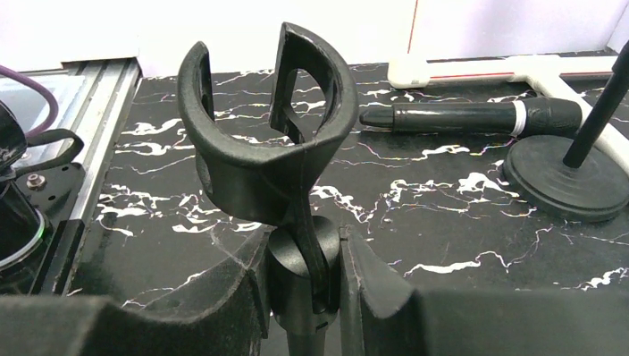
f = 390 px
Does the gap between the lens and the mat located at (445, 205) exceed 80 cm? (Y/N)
N

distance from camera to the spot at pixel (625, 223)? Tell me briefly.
About 33.6 cm.

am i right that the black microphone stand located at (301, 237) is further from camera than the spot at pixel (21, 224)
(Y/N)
N

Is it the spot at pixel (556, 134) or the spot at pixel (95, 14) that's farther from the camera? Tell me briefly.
The spot at pixel (95, 14) is further.

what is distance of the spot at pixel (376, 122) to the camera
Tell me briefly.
It's 42.3 cm away.

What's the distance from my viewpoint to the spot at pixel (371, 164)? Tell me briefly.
Depth: 39.4 cm.

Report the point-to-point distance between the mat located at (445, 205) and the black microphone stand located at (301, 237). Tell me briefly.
About 27.1 cm.

